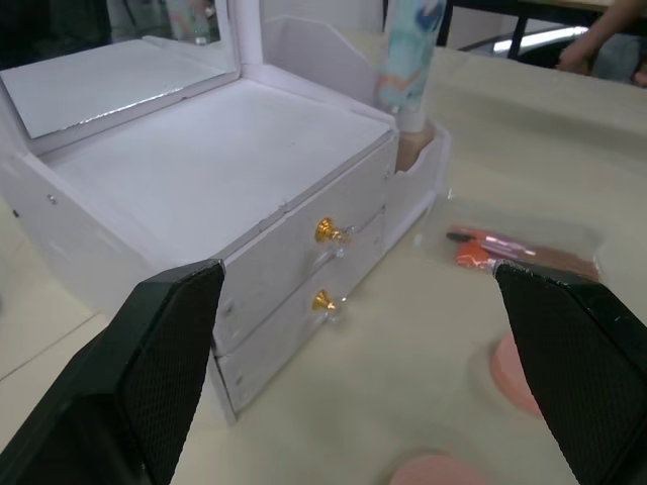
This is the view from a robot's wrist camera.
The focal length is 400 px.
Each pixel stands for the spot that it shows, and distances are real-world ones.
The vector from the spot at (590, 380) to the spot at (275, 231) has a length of 0.131 metres.
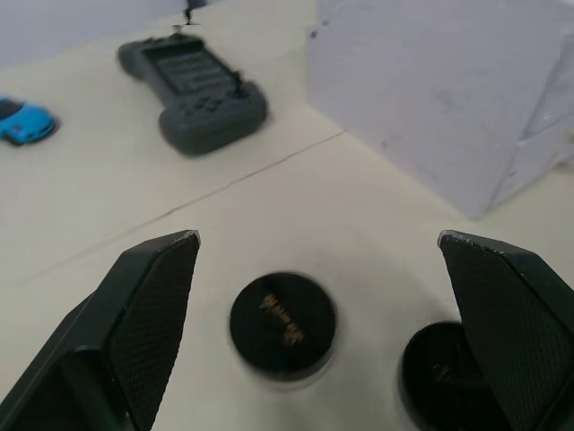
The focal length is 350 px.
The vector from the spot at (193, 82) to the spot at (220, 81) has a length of 0.026 metres.
